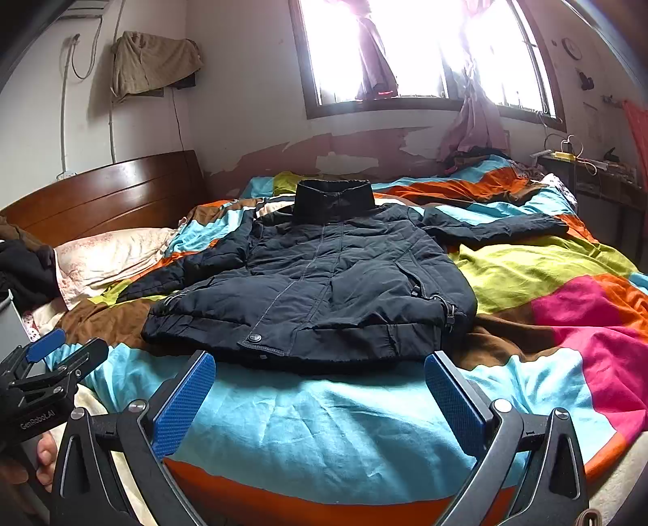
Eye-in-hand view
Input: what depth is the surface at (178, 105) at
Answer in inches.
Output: Maybe 48.1 inches.
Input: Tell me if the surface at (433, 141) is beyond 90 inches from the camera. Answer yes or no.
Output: no
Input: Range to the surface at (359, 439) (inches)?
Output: About 6.6 inches.
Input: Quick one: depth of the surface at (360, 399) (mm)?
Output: Estimated at 192 millimeters.
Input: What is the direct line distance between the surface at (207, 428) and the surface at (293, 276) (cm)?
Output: Around 33.1 centimeters.
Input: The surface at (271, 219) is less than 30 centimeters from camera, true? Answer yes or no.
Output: no
